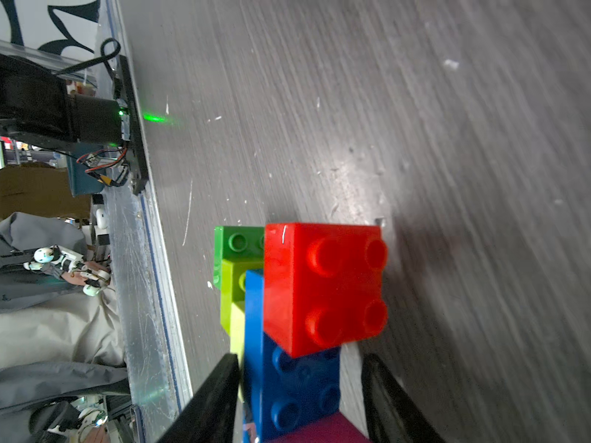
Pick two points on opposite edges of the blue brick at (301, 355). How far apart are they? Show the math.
Physical size ≈ 3.2 cm
Opposite edges: (244, 356), (339, 355)
Size in pixels = √((339 − 244)² + (356 − 355)²) = 95 px
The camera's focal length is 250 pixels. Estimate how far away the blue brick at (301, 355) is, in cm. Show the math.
Depth = focal length × physical size / size in pixels = 250 × 3.2 / 95 = 8.4 cm
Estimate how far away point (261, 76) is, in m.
0.151
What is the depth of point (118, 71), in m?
0.401
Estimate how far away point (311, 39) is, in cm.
11.9
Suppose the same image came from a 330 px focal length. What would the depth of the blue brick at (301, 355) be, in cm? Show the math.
Depth = focal length × physical size / size in pixels = 330 × 3.2 / 95 = 11.1 cm
